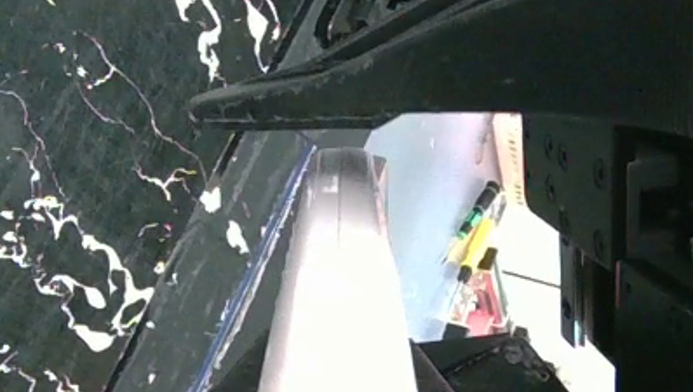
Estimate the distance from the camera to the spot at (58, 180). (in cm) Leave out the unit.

30

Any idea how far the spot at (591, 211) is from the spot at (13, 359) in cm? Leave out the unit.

23

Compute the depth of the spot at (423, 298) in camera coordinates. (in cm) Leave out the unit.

76

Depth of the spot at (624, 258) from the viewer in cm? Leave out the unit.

15

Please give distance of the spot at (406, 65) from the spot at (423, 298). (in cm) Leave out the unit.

64

